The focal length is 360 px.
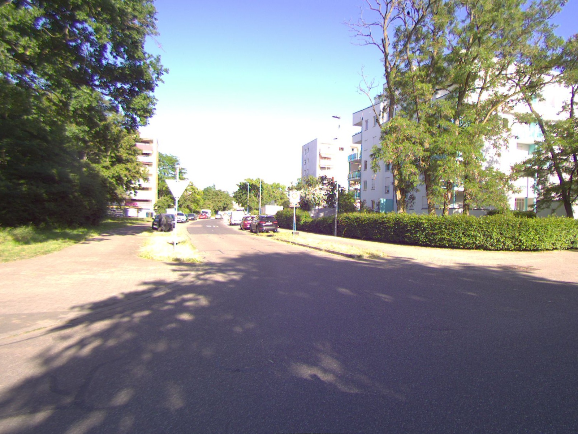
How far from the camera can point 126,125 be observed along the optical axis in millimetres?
17381

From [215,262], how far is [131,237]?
9.81 m

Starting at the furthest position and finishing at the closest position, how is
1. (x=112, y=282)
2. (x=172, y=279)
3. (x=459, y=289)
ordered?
(x=172, y=279), (x=112, y=282), (x=459, y=289)

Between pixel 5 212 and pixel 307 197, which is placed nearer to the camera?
pixel 5 212

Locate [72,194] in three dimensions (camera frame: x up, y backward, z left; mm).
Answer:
(1484, -25362, 14687)

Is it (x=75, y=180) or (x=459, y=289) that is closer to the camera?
(x=459, y=289)

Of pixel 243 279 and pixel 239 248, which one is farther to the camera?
pixel 239 248

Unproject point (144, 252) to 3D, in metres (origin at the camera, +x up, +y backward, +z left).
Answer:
(-1.17, -12.35, 4.86)

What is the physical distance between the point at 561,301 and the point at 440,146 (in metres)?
15.2

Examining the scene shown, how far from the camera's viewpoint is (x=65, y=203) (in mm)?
25396

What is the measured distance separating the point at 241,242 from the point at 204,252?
4.30m

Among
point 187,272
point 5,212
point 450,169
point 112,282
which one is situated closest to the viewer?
point 112,282

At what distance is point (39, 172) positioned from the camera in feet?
83.3

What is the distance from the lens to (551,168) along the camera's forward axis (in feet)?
82.8

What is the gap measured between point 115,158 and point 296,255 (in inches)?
1427

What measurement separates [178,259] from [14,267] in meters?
4.15

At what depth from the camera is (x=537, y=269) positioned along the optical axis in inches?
428

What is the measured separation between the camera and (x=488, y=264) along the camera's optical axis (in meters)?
11.6

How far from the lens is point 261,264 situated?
1107 cm

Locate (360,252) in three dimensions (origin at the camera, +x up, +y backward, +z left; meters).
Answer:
(-1.43, -14.52, -2.96)

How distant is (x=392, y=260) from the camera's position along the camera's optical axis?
1283cm

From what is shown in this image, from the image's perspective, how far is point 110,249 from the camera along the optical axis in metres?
13.6

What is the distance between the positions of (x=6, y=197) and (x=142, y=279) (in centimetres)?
1923
